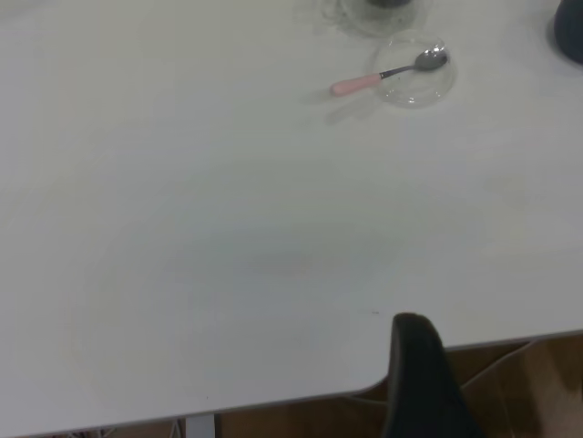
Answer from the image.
### how far away is the spot at pixel x=363, y=79 from the spoon at x=387, y=75
roughly 0.025 m

### Is the spoon at x=387, y=75 less than 0.89 m from the camera?
yes

### Find the distance between the spot at pixel x=363, y=79 and the camera.
roughly 0.567 m

### The spot at pixel x=46, y=123 is how far from the camera?
roughly 0.559 m

### Work out how far the spot at pixel x=153, y=197 is from the camera's viewpoint.
roughly 0.523 m

